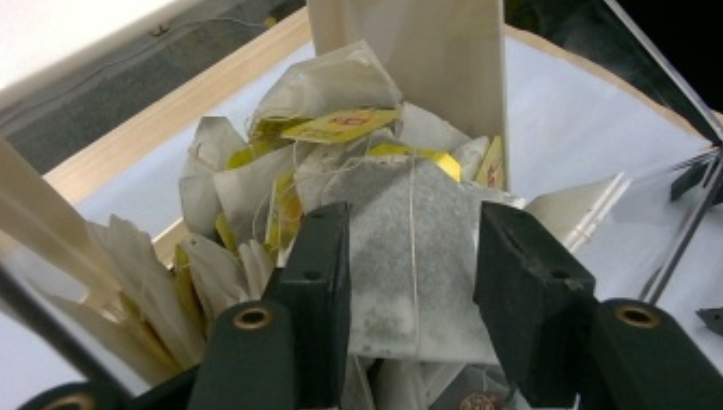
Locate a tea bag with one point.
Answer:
[411, 262]

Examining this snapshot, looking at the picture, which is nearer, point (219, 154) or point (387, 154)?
point (387, 154)

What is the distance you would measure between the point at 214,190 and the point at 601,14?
0.116m

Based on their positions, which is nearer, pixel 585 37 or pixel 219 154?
pixel 585 37

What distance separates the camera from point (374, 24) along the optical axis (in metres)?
0.163

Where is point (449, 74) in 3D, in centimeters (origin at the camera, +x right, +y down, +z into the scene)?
(2.9, -4.3, 15.4)

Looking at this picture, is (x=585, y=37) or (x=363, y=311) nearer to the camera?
(x=363, y=311)

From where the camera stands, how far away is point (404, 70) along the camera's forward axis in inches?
6.51

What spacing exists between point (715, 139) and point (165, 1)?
0.402 ft

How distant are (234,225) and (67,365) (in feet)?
0.762

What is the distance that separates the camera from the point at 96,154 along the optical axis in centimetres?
41.4

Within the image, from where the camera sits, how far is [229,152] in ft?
0.495

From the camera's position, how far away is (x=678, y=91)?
109mm

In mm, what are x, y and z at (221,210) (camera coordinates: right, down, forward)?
(-43, 2, 146)

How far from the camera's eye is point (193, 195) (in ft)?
0.464

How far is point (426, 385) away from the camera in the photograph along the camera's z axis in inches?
4.36

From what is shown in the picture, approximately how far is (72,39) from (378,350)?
0.071 metres

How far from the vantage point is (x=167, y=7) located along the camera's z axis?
0.233 ft
